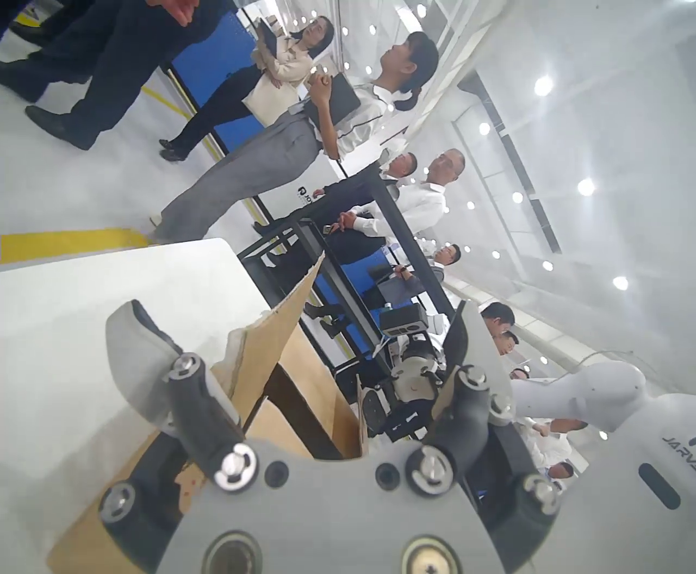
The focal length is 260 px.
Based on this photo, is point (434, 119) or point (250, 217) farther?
point (434, 119)

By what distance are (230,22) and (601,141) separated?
5.166m

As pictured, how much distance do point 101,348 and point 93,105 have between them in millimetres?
1367

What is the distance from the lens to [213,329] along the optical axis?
46.9cm

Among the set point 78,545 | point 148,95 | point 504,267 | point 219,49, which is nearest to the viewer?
point 78,545

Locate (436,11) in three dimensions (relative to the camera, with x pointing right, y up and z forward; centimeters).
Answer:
(176.3, 476.0, 403.9)

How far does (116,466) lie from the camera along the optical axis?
0.236 m

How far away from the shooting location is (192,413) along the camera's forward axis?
0.221 ft

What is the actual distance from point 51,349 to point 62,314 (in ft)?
0.140

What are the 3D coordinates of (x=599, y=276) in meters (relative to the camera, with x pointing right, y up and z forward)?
(4.695, 0.260, 4.307)

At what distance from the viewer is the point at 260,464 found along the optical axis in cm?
5.7

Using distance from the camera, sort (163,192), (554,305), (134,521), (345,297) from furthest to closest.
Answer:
1. (554,305)
2. (163,192)
3. (345,297)
4. (134,521)

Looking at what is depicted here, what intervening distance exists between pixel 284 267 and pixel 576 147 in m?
5.236

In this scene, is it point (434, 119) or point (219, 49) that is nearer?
point (219, 49)

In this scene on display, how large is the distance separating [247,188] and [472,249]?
6.212m

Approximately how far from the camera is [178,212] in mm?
1271

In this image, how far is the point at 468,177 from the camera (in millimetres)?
5735

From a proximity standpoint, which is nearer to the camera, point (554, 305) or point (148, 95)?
point (148, 95)

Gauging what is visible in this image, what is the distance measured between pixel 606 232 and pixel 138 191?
6.139 metres

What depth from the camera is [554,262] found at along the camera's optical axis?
201.91 inches

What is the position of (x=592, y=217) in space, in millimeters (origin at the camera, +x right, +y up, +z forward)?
(4353, 1248, 4084)

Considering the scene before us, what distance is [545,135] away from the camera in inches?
163.58

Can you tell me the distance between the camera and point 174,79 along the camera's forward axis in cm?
263.9
